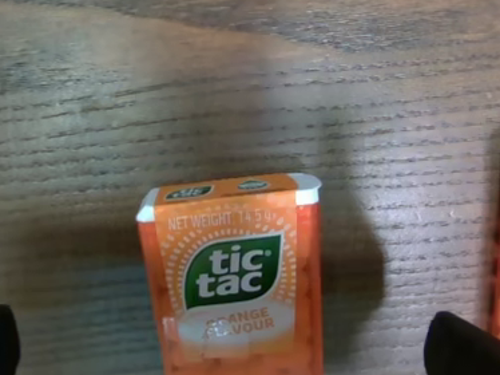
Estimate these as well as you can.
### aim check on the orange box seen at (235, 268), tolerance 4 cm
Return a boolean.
True

